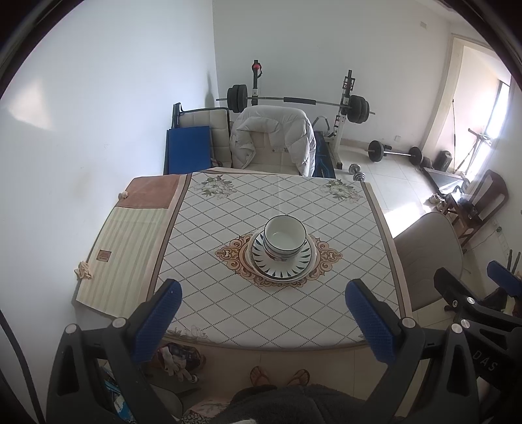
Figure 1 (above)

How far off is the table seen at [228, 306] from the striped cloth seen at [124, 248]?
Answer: That's roughly 17.0 inches.
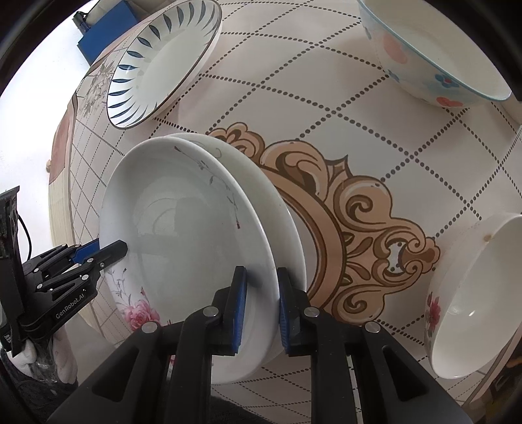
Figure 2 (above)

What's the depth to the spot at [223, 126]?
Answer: 5.6 inches.
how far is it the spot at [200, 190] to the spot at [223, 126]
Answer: About 2.1 inches.
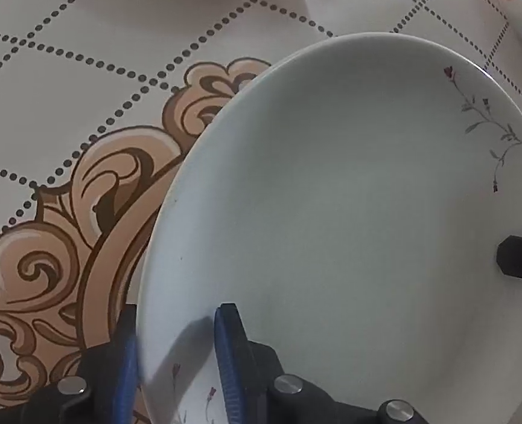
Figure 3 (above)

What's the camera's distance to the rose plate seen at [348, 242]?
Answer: Maybe 6.2 inches.
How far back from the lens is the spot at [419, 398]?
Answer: That's 6.7 inches.
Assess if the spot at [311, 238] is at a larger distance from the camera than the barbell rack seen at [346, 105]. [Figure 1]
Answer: nope
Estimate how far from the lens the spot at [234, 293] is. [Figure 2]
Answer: It's 3.6 inches away.
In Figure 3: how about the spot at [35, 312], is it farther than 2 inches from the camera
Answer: yep
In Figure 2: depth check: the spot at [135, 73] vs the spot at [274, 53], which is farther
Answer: The spot at [135, 73] is further away.
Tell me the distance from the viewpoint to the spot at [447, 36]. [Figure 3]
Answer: It's roughly 7.0 inches from the lens.
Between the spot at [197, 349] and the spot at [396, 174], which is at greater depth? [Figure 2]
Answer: the spot at [396, 174]
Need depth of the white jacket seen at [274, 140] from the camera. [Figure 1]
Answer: Looks like 47.2 inches.
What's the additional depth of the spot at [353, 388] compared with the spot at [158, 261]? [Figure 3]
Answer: The gap is 2.3 inches.
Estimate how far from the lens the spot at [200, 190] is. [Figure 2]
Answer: 5.5 inches from the camera.
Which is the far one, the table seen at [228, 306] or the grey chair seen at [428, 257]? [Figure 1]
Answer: The grey chair, I'd say.
